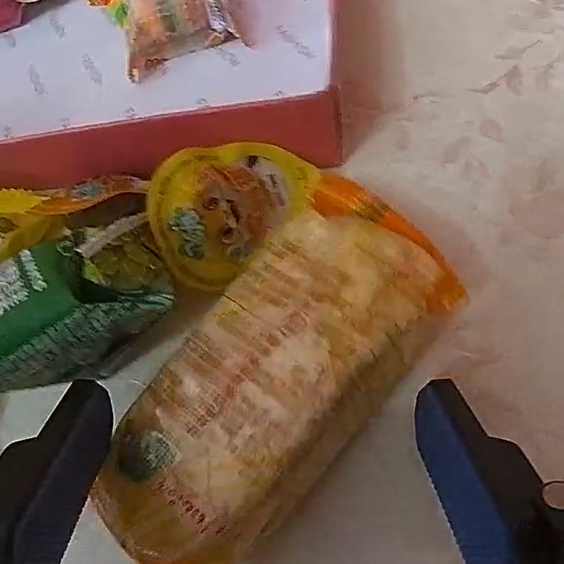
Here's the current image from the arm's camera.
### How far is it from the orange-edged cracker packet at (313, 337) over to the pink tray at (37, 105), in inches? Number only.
5.9

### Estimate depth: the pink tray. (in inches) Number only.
7.6

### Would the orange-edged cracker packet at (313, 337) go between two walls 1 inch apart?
Nope.

